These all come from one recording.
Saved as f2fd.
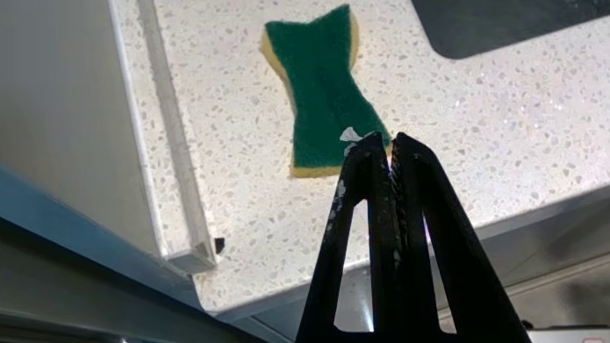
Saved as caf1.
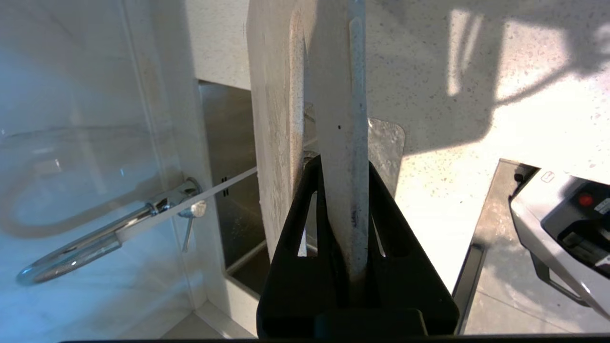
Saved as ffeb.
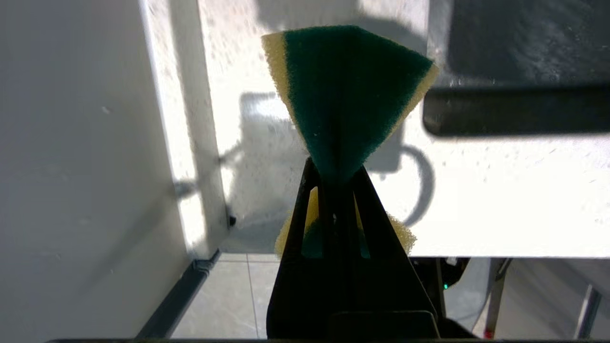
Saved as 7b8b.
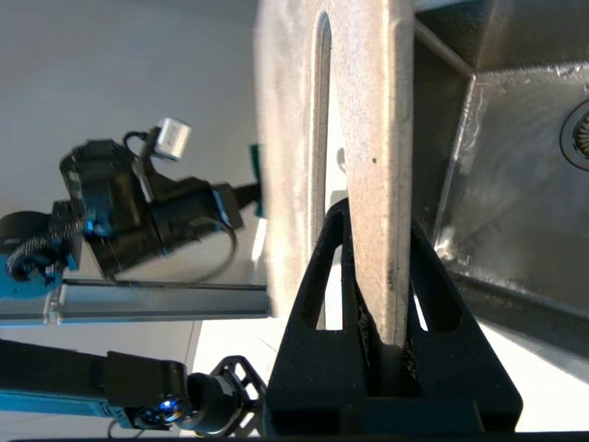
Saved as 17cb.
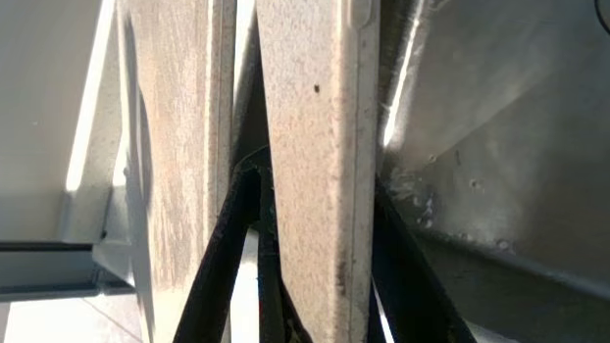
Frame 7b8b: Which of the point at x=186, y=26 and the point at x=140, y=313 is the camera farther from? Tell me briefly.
The point at x=140, y=313, I'd say.

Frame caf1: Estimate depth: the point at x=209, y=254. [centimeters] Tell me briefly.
The point at x=209, y=254 sits about 84.9 centimetres away.

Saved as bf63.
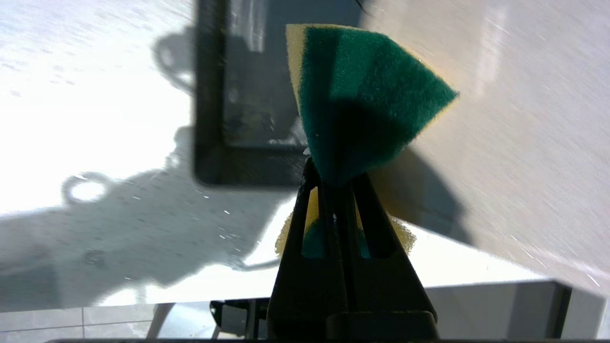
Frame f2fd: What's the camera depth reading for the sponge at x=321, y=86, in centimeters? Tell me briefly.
About 33.0 centimetres.

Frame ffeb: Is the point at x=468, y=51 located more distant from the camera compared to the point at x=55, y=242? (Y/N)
Y

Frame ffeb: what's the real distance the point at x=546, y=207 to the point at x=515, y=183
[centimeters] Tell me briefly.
Roughly 3.2 centimetres.

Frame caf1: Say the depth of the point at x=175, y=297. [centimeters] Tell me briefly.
The camera is 87.0 centimetres from the point at x=175, y=297.

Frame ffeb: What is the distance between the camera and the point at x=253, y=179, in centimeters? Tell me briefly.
The camera is 25.4 centimetres from the point at x=253, y=179.

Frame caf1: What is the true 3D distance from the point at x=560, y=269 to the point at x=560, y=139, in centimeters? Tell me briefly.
Estimated: 85.1 centimetres.

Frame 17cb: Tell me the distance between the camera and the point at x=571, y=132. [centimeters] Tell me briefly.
Around 58.6 centimetres.

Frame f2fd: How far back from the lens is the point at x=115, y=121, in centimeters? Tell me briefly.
It's about 26.9 centimetres away.

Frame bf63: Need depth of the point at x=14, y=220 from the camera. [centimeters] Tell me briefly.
The camera is 22.7 centimetres from the point at x=14, y=220.

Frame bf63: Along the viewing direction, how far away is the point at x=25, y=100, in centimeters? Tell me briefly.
Depth: 21.8 centimetres.

